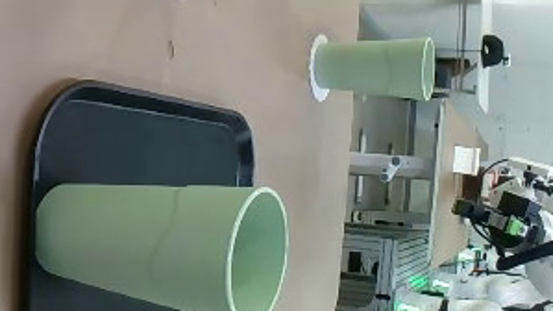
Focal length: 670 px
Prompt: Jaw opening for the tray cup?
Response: approx. 72 millimeters

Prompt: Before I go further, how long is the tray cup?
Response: approx. 171 millimeters

